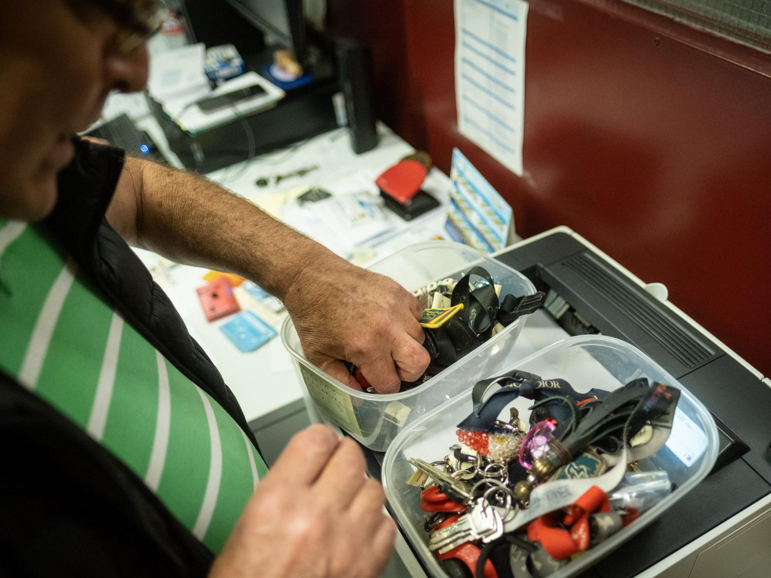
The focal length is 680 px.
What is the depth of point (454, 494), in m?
0.51
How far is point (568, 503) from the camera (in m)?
0.48
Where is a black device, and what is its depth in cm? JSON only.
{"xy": [357, 93], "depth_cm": 113.2}
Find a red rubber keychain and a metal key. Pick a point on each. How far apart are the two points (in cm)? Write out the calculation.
Red rubber keychain: pixel (568, 524), depth ≈ 48.0 cm
Metal key: pixel (469, 528), depth ≈ 49.6 cm
Offset in the image plane ≈ 6.9 cm
Depth offset = 49.6 - 48.0 = 1.6 cm
Distance = sqrt(offset in the image plane^2 + depth offset^2) = sqrt(6.9^2 + 1.6^2) = 7.1 cm
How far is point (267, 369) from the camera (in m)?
0.83
